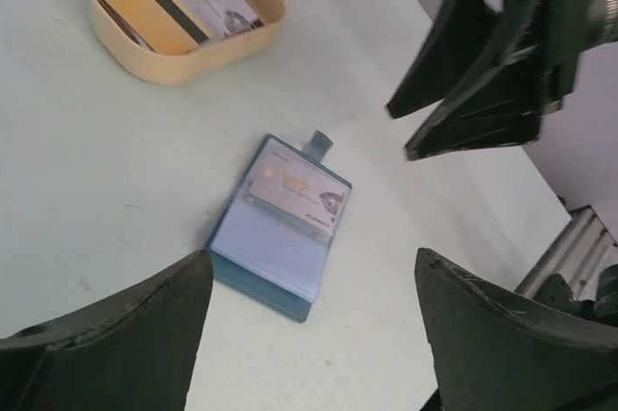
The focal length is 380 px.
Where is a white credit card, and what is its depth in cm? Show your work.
Location: (290, 183)
Opposite edges: (256, 164), (342, 208)
Span in pixels = √((342 − 256)² + (208 − 164)²) = 97 px
True span ≈ 9.3 cm
Distance = focal length × true span / span in pixels = 380 × 9.3 / 97 = 36.4 cm
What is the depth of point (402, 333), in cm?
36.6
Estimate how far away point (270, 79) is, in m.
0.415
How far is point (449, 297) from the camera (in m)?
0.111
